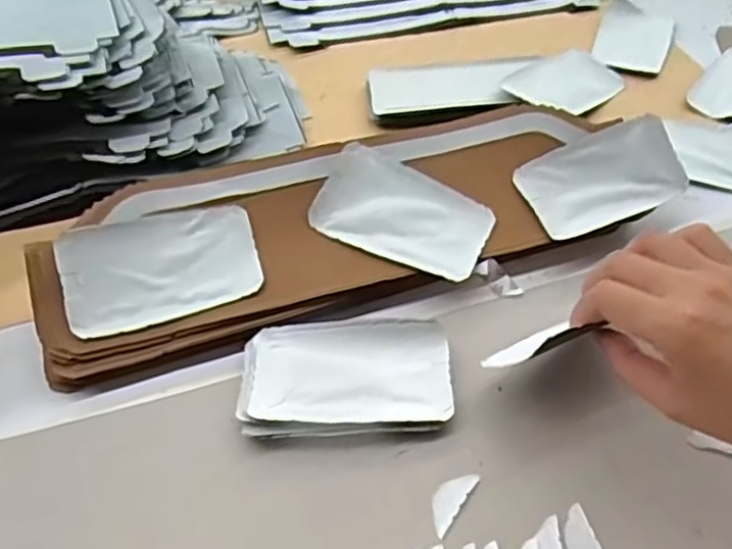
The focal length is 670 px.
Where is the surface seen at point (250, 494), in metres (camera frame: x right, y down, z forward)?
(-0.064, 0.122, 0.378)

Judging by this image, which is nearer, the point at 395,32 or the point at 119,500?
the point at 119,500

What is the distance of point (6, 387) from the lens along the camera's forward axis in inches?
17.11

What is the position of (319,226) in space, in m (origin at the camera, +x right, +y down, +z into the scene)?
(-0.032, -0.033, 0.463)

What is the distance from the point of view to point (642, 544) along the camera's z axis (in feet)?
1.145

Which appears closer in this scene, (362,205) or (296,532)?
(296,532)

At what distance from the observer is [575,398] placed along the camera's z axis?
406 millimetres

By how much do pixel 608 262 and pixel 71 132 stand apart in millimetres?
401

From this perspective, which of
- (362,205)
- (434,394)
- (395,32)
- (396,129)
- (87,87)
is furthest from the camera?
(395,32)

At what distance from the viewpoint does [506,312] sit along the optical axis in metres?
0.457

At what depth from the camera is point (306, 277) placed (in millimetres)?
453

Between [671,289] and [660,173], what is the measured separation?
19.9 centimetres

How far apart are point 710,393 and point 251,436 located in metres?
0.247

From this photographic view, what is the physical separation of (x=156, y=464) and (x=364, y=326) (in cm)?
14.6

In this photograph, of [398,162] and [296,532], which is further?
[398,162]

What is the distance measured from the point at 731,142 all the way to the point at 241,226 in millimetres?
405

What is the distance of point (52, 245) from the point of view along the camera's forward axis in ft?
1.405

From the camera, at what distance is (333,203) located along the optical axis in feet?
1.526

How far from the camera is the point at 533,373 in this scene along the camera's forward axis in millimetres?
416

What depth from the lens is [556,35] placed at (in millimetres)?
667

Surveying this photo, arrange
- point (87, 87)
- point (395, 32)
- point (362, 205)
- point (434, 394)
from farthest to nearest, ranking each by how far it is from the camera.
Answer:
point (395, 32), point (87, 87), point (362, 205), point (434, 394)

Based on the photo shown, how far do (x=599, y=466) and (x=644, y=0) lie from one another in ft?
1.777

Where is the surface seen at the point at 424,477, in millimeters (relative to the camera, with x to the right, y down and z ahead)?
(33, 115, 381)
